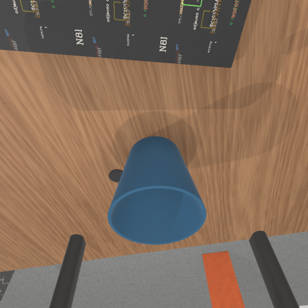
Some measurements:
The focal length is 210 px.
fingertips to the cup, forward component along the approach axis only? Answer in a sentence.
Answer:
The forward offset of the cup from the gripper's fingertips along the tool axis is 9 cm.
I want to know the distance between the gripper fingertips and the coin. Answer in a sentence.
Answer:
From the end effector fingertips to the coin it is 16 cm.
